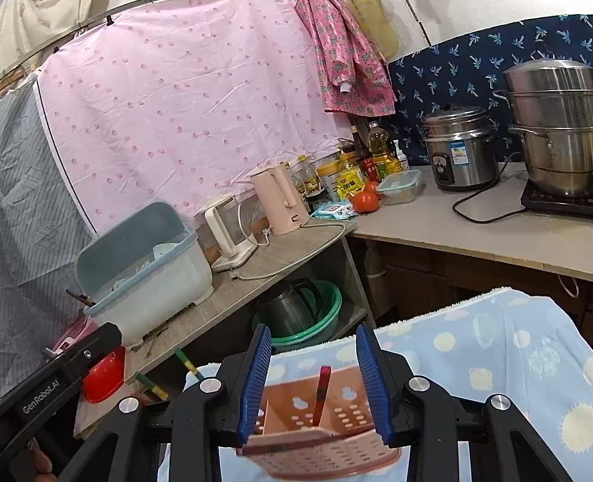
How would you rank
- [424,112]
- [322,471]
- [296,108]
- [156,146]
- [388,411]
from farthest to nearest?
[296,108] > [424,112] > [156,146] > [322,471] > [388,411]

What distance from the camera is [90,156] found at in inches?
29.14

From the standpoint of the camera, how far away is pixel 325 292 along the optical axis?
39.24 inches

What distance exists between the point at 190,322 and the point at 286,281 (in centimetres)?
36.2

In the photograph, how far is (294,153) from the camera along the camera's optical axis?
116.5 cm

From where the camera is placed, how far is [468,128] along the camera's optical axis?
67.9 centimetres

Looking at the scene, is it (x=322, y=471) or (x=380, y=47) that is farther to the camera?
(x=380, y=47)

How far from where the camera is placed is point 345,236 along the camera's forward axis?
981 mm

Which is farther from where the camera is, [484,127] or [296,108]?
[296,108]

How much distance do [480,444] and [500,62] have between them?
3.551ft

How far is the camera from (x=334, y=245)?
925 mm

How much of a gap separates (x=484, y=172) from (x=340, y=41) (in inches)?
30.67

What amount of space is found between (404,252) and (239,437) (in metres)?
0.90

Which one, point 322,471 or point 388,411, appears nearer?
point 388,411

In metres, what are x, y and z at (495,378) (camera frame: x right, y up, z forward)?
(0.263, -0.179, 0.268)

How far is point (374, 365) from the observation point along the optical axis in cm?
8.4

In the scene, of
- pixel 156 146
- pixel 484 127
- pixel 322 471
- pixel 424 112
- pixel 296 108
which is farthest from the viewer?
pixel 296 108

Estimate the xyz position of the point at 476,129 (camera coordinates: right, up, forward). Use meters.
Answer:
(0.536, 0.352, 0.674)

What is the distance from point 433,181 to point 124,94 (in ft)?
3.93

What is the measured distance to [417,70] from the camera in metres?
0.91

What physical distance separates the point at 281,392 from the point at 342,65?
1.14 m

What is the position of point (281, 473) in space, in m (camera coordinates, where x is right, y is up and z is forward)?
(-0.025, -0.299, 0.269)

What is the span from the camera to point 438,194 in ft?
2.78
